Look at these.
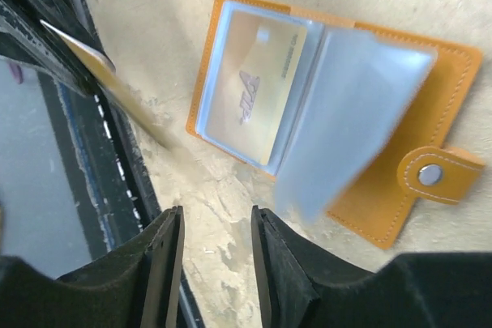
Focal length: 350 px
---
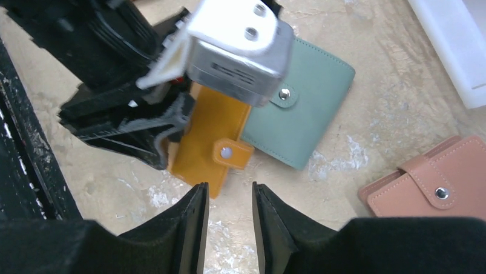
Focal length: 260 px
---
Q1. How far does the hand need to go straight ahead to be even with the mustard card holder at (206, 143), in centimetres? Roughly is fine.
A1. Approx. 9cm.

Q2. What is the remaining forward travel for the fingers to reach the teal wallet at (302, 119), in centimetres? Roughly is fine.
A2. Approx. 10cm.

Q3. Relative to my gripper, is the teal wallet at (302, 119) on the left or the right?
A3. Right.

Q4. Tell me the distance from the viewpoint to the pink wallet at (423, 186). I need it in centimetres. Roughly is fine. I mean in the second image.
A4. Approx. 21cm.

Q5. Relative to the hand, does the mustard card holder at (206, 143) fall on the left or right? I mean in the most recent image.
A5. Left.

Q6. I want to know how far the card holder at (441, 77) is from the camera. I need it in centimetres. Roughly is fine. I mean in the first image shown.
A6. Approx. 15cm.

